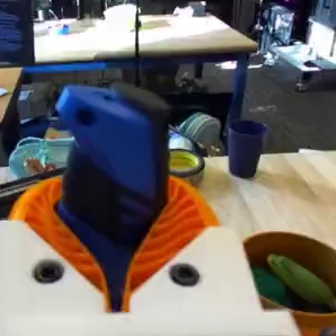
distance from camera to pixel [129, 15]? I need it in meters. Return JSON.

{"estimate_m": 2.68}

For the log: distance between pixel [291, 84] and pixel [90, 44]? I need it in meters. Return JSON.

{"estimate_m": 2.37}

For the log: distance between pixel [56, 51] and pixel [274, 109]? I need it in meters. Return JSON.

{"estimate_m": 1.97}

Pixel [274, 109] vs pixel [90, 44]: is the first one nearer the camera? Return JSON.

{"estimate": false}

